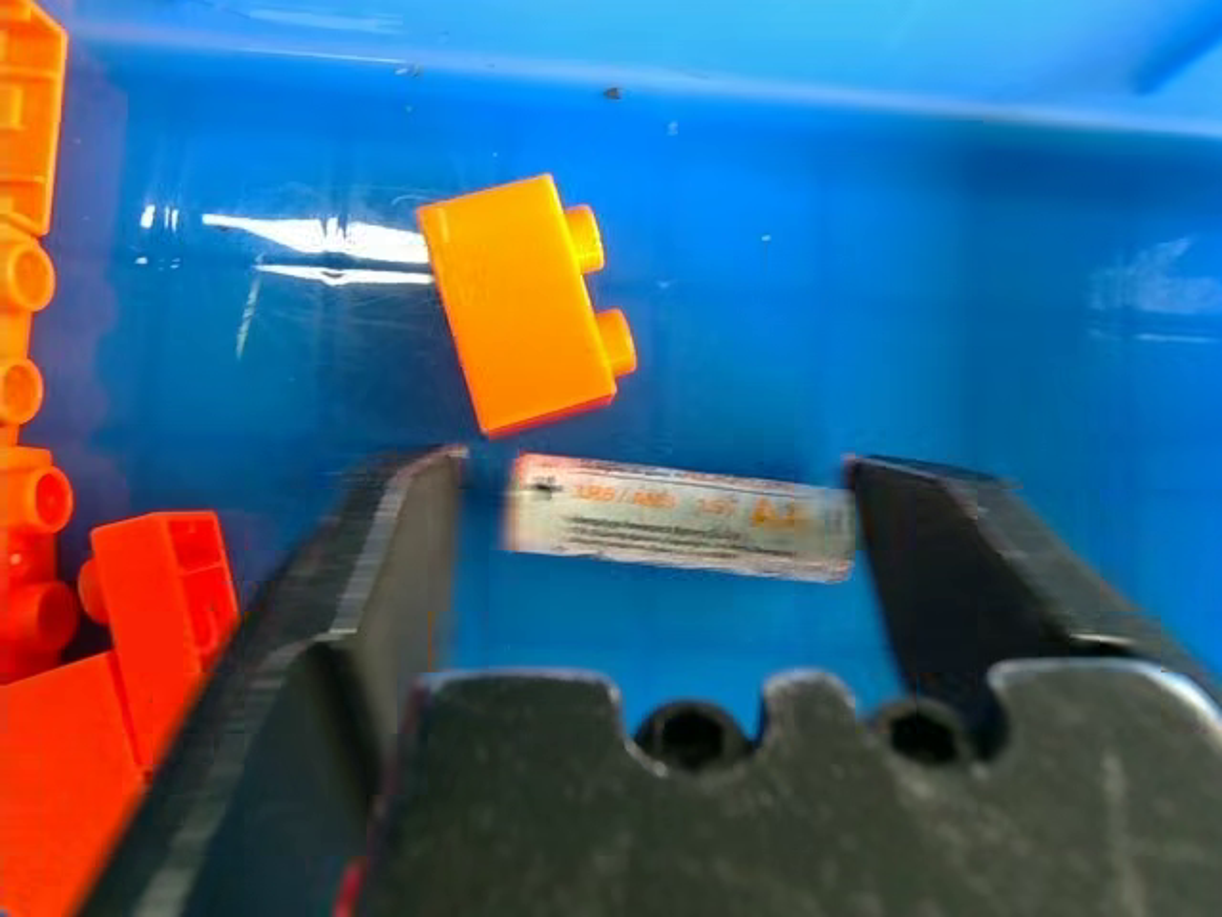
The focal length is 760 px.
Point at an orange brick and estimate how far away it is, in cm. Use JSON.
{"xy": [529, 304], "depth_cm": 9.7}
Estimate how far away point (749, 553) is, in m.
0.104
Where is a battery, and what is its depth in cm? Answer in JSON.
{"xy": [682, 518], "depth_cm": 10.3}
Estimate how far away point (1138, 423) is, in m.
0.122
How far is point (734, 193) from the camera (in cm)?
12.0
